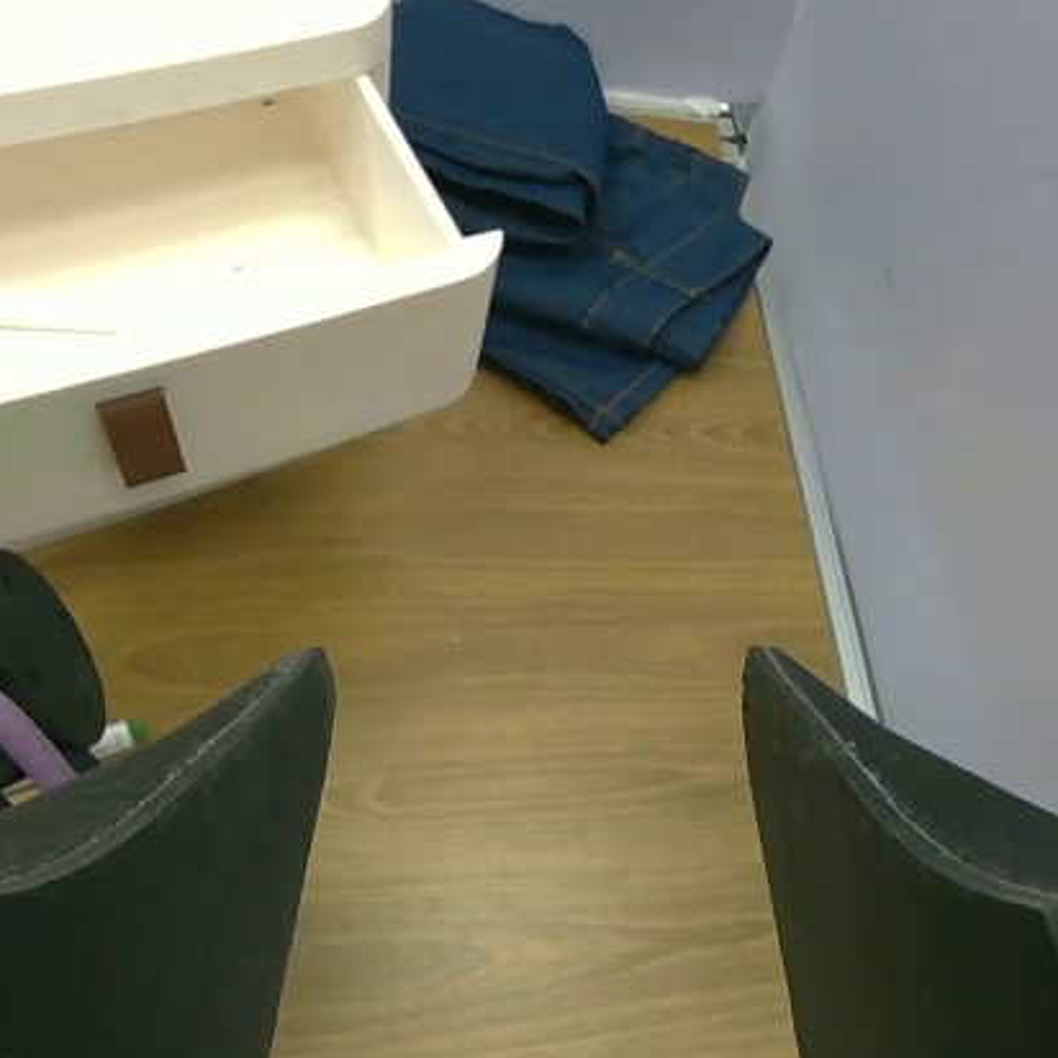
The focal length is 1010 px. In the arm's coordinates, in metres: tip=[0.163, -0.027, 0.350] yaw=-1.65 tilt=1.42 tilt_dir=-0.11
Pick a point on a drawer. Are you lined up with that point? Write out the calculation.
Drawer: pixel (278, 270)
Where the gripper would land if lowered vertically: (428, 983)
Error right in the picture ≈ -0.083 m
Error up in the picture ≈ 0.245 m
Picture right, in the arm's axes = (cos(yaw), sin(yaw)) = (cos(-1.65), sin(-1.65)) = (-0.079, -0.997)
Picture up, in the arm's axes = (-sin(yaw), cos(yaw)) = (0.997, -0.079)
Move = error right * picture right + error up * picture up = -0.083 * (-0.079, -0.997) + 0.245 * (0.997, -0.079) = (0.251, 0.063) m
Goal = tip + move = (0.163, -0.027) + (0.251, 0.063) = (0.414, 0.036) m
Length of the move = sqrt(0.251^2 + 0.063^2) = 0.259 m
Lined up (within 0.02 m)? 0.259 >= 0.02, so no
